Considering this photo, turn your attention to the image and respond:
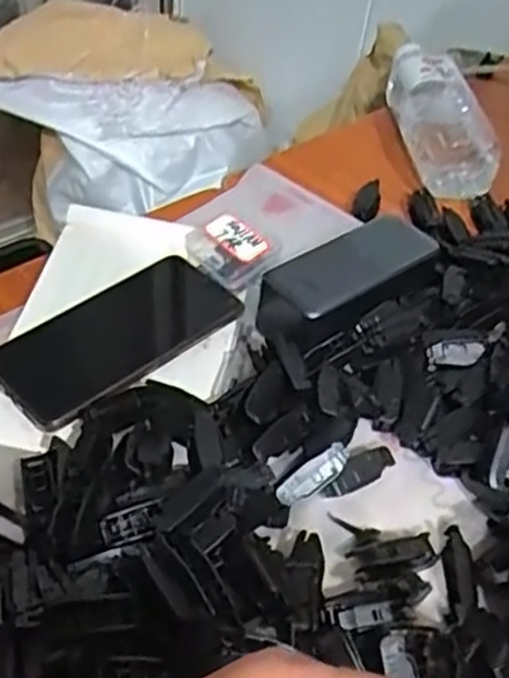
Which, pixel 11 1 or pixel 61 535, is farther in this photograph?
pixel 11 1

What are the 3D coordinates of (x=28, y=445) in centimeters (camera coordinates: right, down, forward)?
(-13.4, 6.3, 44.5)

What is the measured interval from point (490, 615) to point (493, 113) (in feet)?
1.745

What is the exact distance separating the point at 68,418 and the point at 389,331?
0.215 metres

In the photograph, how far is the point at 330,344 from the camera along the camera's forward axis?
50.6 cm

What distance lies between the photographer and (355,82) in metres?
0.908

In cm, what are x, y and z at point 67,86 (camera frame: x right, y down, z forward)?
(-26.2, -35.3, 108.5)

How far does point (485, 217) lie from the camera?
2.109 ft

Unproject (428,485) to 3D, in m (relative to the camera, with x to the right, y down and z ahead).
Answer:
(0.105, 0.088, 0.462)

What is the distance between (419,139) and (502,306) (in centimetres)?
19.5

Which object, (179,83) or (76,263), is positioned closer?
(76,263)

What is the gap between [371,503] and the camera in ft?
1.475

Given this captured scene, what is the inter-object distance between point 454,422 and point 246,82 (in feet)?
2.701

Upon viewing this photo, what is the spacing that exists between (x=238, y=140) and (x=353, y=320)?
763 millimetres

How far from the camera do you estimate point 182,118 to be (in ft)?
3.695

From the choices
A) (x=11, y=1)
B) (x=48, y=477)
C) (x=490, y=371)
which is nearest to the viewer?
(x=48, y=477)

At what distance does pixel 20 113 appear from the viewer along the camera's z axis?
1.111 m

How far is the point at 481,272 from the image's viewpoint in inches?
22.17

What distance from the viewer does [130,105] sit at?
1.093 m

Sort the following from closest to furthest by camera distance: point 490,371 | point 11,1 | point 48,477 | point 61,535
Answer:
point 61,535 → point 48,477 → point 490,371 → point 11,1

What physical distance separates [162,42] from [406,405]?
33.23 inches

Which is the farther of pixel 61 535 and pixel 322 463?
pixel 322 463

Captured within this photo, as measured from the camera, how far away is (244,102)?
116.8 cm
